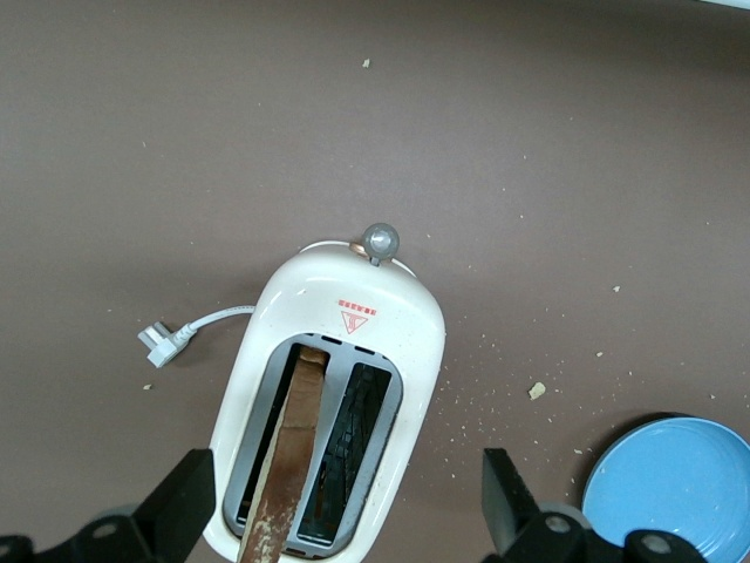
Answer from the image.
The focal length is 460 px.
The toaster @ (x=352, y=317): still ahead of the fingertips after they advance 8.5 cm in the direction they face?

yep

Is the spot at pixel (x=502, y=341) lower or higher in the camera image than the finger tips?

higher

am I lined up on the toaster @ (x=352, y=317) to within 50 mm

yep

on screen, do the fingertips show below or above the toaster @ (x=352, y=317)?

below

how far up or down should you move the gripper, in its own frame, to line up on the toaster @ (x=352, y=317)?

up: 3.3 cm

